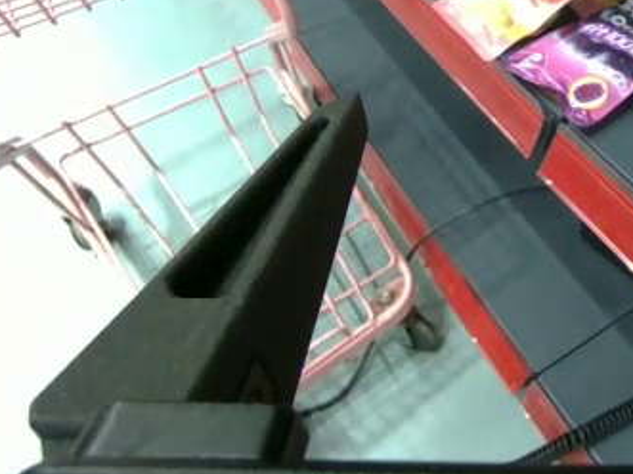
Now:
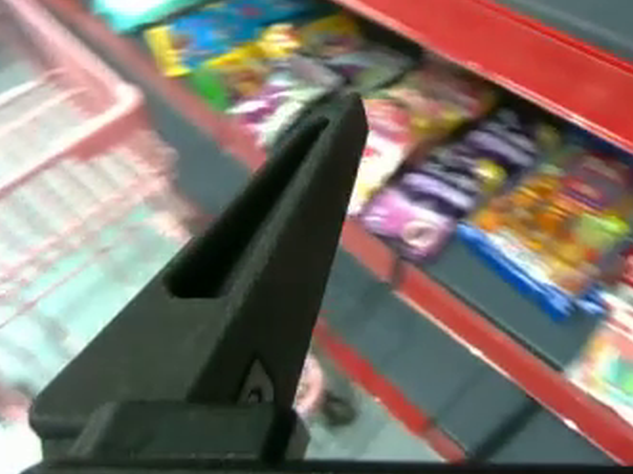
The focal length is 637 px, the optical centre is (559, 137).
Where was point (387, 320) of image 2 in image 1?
[505, 235]
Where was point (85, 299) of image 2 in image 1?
[197, 148]
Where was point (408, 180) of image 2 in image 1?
[580, 28]
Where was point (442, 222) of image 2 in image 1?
[623, 84]
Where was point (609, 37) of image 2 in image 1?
out of view
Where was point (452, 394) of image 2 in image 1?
[563, 346]
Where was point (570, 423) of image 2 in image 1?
out of view
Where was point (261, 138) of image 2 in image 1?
out of view
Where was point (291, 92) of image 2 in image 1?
out of view
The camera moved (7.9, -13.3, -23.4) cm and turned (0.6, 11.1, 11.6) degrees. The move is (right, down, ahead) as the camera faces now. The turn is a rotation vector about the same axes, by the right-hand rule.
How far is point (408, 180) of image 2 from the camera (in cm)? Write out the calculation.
In image 1: (580, 28)
Lens distortion: small
Without the rotation = (580, 28) rotated by (-0.6, -11.1, -11.6) degrees = (434, 44)
Disparity in y = 44 − 180 = -136 px
Pixels from centre = 44 − 137 = -93 px
Depth = (focal length × move down − pixels from centre × move ahead) / disparity = (637 × (-13.3) − (-93) × (-23.4)) / (-136) = (-8472.1 − 2176.2) / (-136) = -10648.3 / (-136) = 78.3 cm
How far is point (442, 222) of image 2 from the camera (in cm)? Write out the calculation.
In image 1: (623, 84)
Lens distortion: small
Without the rotation = (623, 84) rotated by (-0.6, -11.1, -11.6) degrees = (489, 91)
Disparity in y = 91 − 222 = -131 px
Pixels from centre = 91 − 137 = -46 px
Depth = (focal length × move down − pixels from centre × move ahead) / disparity = (637 × (-13.3) − (-46) × (-23.4)) / (-131) = (-8472.1 − 1076.4) / (-131) = -9548.5 / (-131) = 72.9 cm
